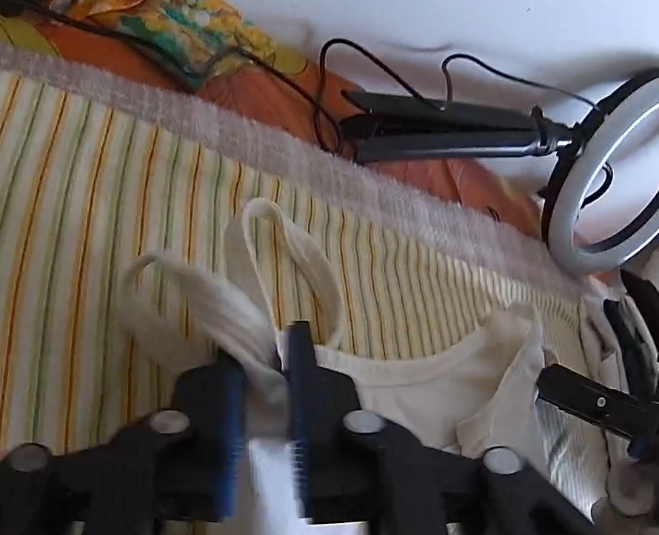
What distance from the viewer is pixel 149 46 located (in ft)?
0.55

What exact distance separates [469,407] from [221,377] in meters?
0.15

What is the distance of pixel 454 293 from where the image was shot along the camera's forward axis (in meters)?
0.25

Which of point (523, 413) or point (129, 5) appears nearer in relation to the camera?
point (129, 5)

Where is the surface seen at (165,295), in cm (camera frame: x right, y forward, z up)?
(-4.9, 13.2, -0.9)

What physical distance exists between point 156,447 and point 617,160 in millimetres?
539

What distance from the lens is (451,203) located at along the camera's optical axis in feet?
0.99

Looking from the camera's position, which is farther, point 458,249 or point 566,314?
point 566,314

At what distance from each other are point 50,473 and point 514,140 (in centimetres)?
31.6

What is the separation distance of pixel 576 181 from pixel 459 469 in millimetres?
354

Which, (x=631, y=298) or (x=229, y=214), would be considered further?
(x=631, y=298)

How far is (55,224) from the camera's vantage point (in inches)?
4.49

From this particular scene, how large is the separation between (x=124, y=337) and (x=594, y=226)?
0.58 metres

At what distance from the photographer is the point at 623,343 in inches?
14.30

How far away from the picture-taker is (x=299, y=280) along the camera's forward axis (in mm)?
173

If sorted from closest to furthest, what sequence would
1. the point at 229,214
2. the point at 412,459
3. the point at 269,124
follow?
the point at 412,459 < the point at 229,214 < the point at 269,124

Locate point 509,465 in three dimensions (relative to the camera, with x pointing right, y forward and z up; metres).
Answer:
(0.034, 0.074, -0.037)

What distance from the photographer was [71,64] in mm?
140

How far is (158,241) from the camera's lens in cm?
13.7

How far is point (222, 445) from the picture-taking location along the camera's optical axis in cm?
7.7

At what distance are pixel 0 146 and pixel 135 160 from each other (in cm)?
4.8

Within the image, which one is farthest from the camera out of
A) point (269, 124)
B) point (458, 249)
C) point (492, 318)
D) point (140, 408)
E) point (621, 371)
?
point (621, 371)

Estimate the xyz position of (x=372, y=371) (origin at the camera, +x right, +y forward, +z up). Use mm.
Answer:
(18, 178, -41)
